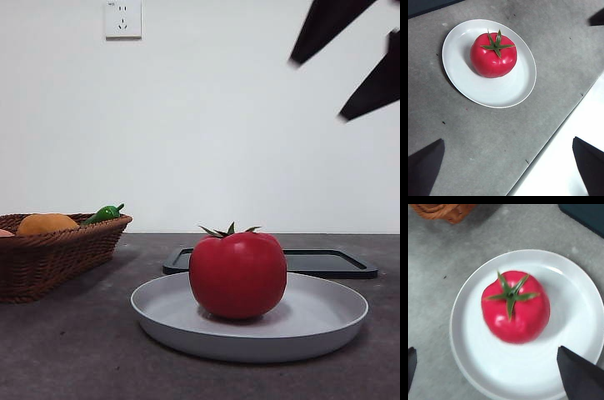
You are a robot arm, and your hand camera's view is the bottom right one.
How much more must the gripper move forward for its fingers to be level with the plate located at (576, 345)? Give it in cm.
approx. 12.4 centimeters
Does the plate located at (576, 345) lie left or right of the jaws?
right
